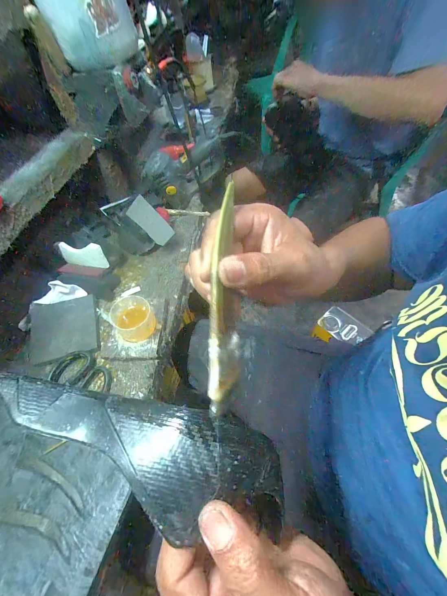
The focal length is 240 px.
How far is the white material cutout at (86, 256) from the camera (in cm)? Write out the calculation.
Edge pixels: (59, 251), (105, 256)
Actual span ≈ 9.8 cm
Apparent span = sqrt((105 - 59)^2 + (256 - 251)^2) = 46 px
Depth = focal length * actual span / apparent span = 240 * 9.8 / 46 = 51.1 cm
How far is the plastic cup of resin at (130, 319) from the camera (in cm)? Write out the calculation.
Edge pixels: (133, 295), (133, 342)
Actual span ≈ 8.6 cm
Apparent span = 342 - 295 = 47 px
Depth = focal length * actual span / apparent span = 240 * 8.6 / 47 = 43.9 cm
